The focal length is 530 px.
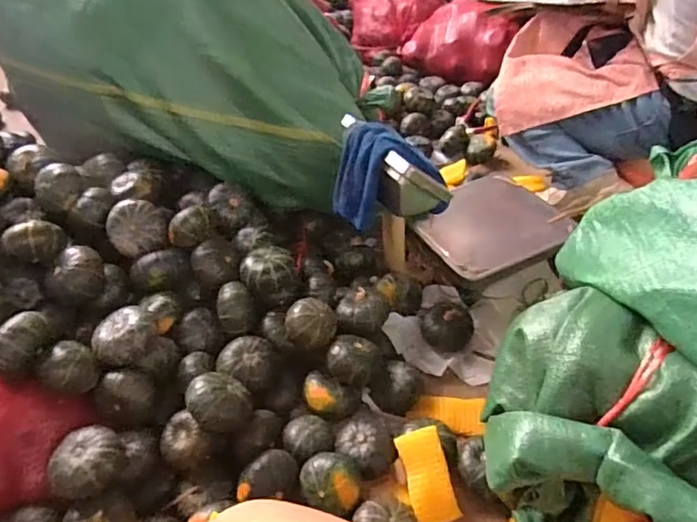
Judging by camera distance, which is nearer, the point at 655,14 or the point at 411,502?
the point at 411,502

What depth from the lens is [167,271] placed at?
3.286 ft

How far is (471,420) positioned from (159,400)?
0.53m

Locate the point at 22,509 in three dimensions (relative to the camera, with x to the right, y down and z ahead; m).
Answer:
(-0.465, 0.356, 0.762)

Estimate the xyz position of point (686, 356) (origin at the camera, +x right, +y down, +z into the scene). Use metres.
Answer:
(0.401, 0.114, 0.629)

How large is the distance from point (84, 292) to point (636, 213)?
0.90 metres

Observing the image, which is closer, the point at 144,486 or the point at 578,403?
the point at 578,403

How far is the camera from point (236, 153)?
1134mm

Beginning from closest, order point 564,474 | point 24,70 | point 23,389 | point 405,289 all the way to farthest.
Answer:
point 564,474, point 23,389, point 405,289, point 24,70

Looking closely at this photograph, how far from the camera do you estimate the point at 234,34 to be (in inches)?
44.10

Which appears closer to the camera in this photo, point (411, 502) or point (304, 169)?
point (411, 502)

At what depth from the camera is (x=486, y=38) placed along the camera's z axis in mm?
1996

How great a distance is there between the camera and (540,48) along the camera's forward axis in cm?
150.3

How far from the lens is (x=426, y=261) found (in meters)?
1.23

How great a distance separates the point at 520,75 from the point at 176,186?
0.91 meters

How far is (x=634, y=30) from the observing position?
4.113 feet

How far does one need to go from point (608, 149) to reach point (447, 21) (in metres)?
1.04

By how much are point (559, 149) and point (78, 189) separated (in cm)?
111.6

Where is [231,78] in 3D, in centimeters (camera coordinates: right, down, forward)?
(-23.9, -37.3, 110.7)

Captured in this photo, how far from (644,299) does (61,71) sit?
117.5 centimetres

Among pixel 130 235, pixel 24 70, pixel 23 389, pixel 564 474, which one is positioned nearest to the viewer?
pixel 564 474

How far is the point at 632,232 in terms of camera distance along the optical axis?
746mm

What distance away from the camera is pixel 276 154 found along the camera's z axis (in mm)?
1136
